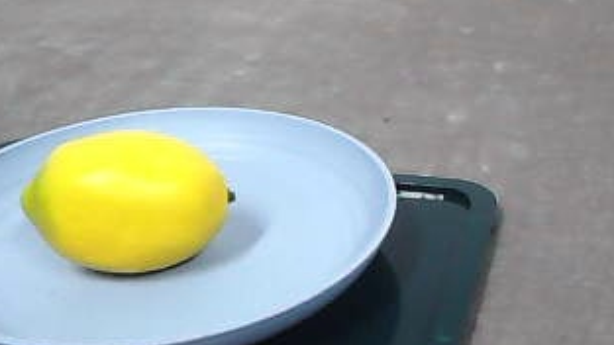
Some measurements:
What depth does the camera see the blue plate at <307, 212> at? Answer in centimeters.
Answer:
39.5 centimeters.
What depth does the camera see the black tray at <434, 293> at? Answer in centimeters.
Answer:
35.5 centimeters.
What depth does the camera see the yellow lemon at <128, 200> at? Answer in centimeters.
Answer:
33.4 centimeters.
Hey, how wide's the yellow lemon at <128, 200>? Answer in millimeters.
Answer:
79 millimeters.
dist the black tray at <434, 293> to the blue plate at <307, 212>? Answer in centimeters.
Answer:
7.6 centimeters.
